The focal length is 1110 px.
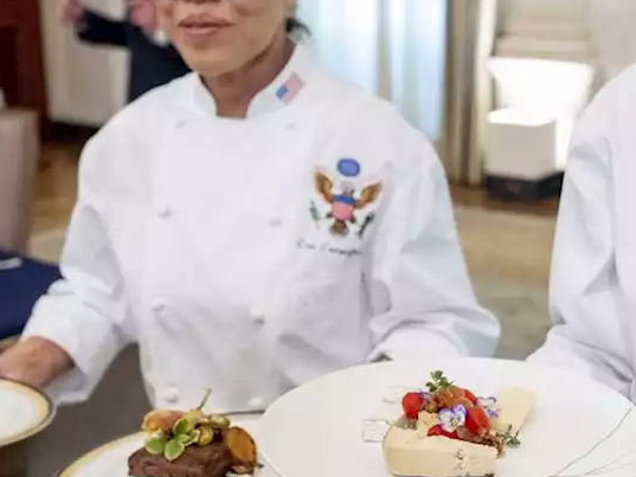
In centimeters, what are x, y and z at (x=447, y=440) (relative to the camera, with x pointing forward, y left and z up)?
(92, -11, -17)

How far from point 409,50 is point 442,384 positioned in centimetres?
484

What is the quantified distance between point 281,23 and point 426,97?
4419 mm

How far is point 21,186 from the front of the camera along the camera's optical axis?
2.95 metres

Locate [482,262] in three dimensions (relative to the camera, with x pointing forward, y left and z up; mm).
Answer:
(4451, -660, -97)

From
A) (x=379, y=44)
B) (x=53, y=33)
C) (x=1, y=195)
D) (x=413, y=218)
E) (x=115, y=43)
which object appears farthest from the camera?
(x=53, y=33)

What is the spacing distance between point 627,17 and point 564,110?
523mm

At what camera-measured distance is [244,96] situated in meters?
1.42

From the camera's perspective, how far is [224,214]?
139 cm

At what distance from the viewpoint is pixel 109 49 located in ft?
21.4

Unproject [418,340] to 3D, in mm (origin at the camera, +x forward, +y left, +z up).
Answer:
(1257, -113, -114)

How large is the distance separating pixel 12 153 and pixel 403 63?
3122 mm

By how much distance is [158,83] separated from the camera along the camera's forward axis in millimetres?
3219

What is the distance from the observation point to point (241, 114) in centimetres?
143

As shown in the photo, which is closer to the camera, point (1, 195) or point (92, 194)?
point (92, 194)

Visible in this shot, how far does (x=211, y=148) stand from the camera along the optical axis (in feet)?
4.66

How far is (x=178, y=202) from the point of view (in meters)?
1.42

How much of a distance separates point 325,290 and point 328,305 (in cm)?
2

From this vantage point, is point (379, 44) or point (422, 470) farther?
point (379, 44)

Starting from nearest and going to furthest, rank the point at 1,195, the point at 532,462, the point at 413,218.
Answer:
the point at 532,462 → the point at 413,218 → the point at 1,195

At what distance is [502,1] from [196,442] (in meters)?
4.51

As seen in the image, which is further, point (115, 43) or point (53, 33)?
point (53, 33)

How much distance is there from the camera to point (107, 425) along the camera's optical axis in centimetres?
167
